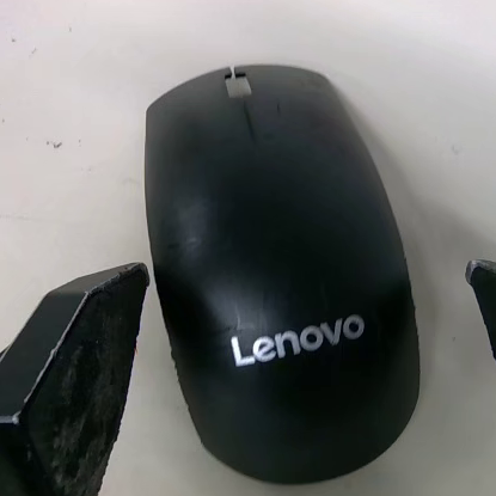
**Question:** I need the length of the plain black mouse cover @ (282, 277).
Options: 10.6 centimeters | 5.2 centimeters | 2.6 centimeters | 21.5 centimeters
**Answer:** 10.6 centimeters

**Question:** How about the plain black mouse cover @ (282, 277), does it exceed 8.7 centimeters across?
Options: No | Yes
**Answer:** No

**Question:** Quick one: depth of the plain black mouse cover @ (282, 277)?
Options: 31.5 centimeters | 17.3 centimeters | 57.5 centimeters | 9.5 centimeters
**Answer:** 9.5 centimeters

